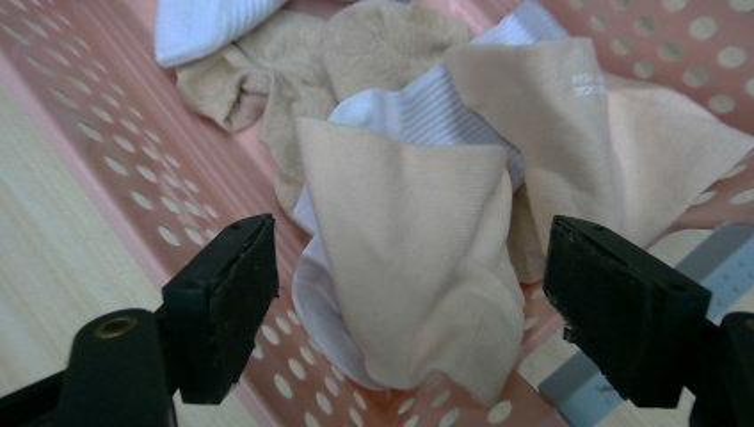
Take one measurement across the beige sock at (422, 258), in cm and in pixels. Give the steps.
Actual size ≈ 6.5 cm
Opposite edges: (331, 268), (506, 249)
Apparent size = sqrt((506 - 331)^2 + (268 - 249)^2) = 176 px
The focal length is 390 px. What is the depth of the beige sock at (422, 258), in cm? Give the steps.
Depth = focal length * actual size / apparent size = 390 * 6.5 / 176 = 14.4 cm
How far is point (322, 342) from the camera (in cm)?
17.0
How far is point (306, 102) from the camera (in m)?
0.186
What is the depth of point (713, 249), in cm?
11.4
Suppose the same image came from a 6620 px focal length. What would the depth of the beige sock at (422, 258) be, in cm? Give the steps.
Depth = focal length * actual size / apparent size = 6620 * 6.5 / 176 = 244.5 cm
